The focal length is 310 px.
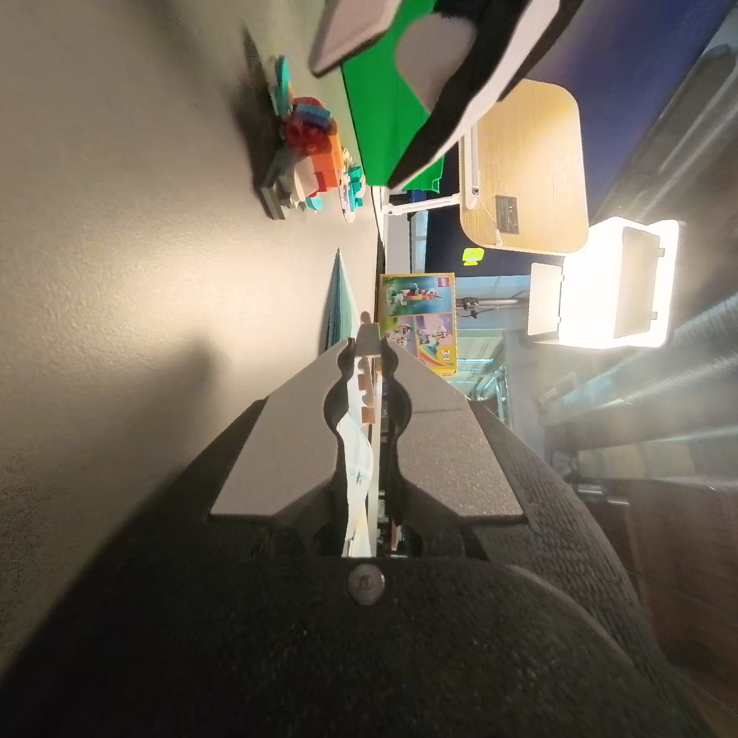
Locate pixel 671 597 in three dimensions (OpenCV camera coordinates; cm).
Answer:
(299.3, 226.2, 306.6)

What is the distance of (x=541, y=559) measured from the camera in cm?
5.7

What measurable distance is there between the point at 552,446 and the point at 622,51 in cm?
458.0

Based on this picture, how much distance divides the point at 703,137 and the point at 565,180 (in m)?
2.726

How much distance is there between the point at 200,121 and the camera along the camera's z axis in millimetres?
99

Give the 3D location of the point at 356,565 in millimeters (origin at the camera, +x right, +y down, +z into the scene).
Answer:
(-2, 33, 52)

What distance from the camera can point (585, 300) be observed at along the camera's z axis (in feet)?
1.956

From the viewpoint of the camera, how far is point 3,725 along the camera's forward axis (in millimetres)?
52

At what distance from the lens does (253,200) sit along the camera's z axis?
5.20 inches

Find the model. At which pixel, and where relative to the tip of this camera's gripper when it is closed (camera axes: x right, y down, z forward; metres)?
(307, 160), offset (-0.029, -0.086, -0.006)

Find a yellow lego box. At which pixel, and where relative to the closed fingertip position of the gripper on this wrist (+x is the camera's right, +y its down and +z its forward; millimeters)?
(417, 323), offset (89, -69, 411)

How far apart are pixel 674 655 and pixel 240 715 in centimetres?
493.8

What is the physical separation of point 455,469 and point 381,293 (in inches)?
21.31

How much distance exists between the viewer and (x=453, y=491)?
69 mm

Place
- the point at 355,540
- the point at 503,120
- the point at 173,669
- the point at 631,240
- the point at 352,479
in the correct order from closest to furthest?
1. the point at 173,669
2. the point at 352,479
3. the point at 355,540
4. the point at 631,240
5. the point at 503,120

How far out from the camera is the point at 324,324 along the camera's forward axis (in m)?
0.239

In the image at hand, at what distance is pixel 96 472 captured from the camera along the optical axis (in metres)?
0.067

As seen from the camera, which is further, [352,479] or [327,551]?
[352,479]

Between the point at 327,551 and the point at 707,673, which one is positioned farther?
the point at 707,673
